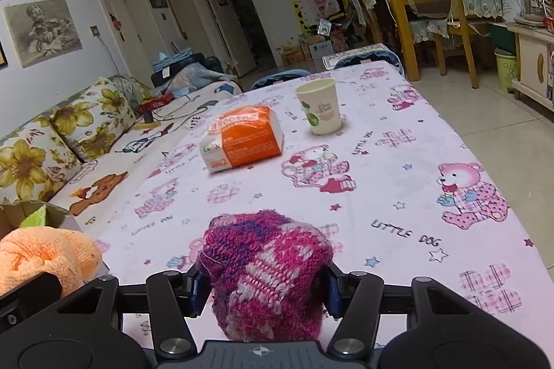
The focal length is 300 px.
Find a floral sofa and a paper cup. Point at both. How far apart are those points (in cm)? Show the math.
Floral sofa: pixel (61, 135), depth ≈ 107.2 cm
Paper cup: pixel (318, 106), depth ≈ 38.5 cm
Difference across the image ≈ 96.7 cm
Depth difference = 107.2 − 38.5 = 68.7 cm
Total distance = √(difference across the image² + depth difference²) = √(96.7² + 68.7²) = 118.6 cm
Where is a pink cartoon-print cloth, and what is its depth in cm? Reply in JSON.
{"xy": [400, 183], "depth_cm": 25.8}
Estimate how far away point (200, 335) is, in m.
0.18
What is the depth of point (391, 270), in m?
0.19
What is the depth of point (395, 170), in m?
0.28
